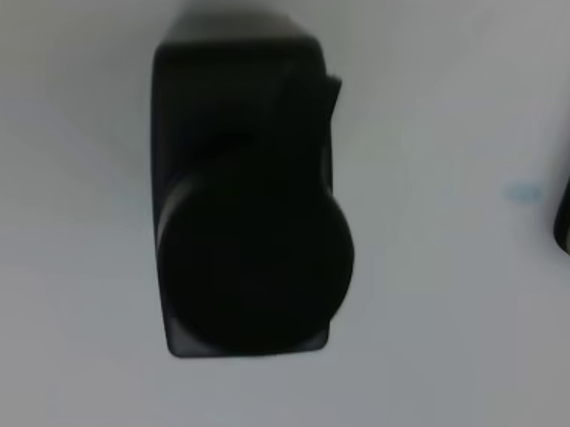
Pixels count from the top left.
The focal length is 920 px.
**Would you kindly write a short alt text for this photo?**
A blurry dark object with a rounded part over a rectangular shape, against a pale surface.

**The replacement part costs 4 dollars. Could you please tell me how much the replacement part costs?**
The replacement part costs 4 dollars.

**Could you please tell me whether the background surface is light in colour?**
Yes, it is.

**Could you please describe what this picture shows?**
It shows a blurry black object with a rounded part and a narrow projection over a rectangular shape, on a pale surface with a faint blue spot and part of another dark item at the right edge.

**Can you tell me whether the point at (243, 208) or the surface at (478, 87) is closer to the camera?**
point at (243, 208)

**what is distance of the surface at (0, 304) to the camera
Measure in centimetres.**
31.0

